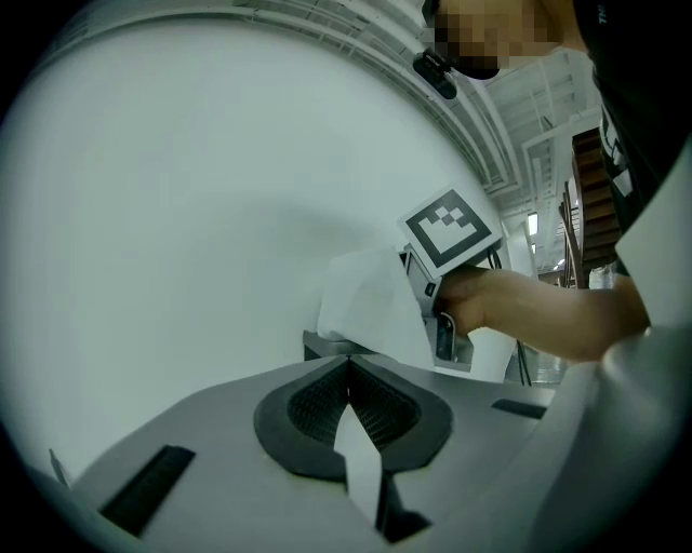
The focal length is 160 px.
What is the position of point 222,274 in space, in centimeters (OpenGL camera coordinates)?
(-17.3, 0.1, -19.3)

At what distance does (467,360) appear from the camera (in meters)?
0.14

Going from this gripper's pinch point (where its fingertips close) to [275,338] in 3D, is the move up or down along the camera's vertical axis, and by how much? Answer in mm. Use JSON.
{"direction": "down", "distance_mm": 39}

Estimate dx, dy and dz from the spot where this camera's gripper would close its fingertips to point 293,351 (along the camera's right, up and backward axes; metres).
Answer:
(-0.091, -0.063, -0.120)

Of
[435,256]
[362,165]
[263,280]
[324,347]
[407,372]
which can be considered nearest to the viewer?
[407,372]

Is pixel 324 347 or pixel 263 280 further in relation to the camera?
pixel 263 280

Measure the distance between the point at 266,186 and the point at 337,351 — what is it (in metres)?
0.28

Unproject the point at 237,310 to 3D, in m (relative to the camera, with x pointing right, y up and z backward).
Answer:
(-0.152, -0.048, -0.198)

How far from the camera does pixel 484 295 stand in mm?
121

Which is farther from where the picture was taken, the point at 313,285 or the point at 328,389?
the point at 313,285

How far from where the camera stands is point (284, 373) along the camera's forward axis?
0.07 m

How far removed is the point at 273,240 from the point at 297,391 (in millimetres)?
228

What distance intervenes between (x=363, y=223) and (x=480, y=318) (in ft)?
0.92

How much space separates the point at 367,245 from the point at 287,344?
0.786ft

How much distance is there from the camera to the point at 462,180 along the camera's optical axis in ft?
3.18

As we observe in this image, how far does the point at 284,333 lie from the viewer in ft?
0.75

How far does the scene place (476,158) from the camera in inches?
54.30

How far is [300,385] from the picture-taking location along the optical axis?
0.06 meters

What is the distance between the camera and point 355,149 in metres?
0.37

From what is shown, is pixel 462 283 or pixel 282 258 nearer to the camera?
pixel 462 283

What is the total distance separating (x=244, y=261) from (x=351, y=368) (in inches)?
8.11

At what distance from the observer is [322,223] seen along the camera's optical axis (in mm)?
289

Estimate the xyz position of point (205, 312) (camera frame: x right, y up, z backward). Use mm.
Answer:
(-189, -49, -175)

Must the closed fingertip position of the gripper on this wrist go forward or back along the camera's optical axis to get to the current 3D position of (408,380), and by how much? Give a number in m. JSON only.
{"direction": "back", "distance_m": 0.044}

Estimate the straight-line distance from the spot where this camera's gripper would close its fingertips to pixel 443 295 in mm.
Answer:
93

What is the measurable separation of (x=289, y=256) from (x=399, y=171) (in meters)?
0.47

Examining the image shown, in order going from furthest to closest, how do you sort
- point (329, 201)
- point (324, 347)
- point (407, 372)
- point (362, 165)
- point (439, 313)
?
point (362, 165), point (329, 201), point (324, 347), point (439, 313), point (407, 372)
